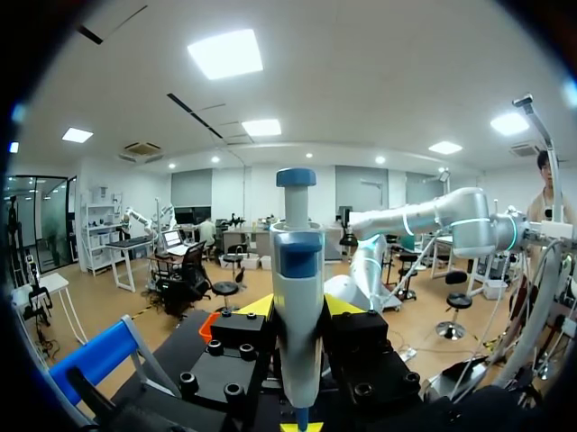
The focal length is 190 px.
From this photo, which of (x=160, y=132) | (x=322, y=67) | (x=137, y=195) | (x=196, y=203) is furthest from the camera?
(x=196, y=203)

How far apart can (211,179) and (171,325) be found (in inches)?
178.70

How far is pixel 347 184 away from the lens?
532.9cm

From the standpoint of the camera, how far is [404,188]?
5.276 m

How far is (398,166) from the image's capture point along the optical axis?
15.699 feet

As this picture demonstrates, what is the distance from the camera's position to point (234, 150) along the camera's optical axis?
3790 mm

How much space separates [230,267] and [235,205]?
6.851ft

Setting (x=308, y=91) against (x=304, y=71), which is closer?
(x=304, y=71)

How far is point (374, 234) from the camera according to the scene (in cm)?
64.7

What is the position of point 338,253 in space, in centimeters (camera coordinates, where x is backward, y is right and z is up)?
(-211.1, 45.6, -31.3)

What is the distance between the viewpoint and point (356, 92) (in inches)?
69.94

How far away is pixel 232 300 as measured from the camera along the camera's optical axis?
242.1 centimetres

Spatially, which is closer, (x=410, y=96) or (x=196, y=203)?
(x=410, y=96)

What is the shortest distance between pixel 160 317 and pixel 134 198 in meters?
3.909

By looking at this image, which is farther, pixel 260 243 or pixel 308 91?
pixel 260 243

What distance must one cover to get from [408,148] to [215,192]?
522.3 centimetres

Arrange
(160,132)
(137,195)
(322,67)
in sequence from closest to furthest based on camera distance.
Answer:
(322,67) < (160,132) < (137,195)

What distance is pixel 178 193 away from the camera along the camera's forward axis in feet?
17.071

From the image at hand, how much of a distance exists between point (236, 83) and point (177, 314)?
2.764m

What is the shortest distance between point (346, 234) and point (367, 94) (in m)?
3.503

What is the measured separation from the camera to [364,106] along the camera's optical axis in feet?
6.899

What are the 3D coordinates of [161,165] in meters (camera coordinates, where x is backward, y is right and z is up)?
(-4.005, -3.662, 1.632)

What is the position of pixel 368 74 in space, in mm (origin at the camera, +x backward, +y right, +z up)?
(-1388, 712, 1540)
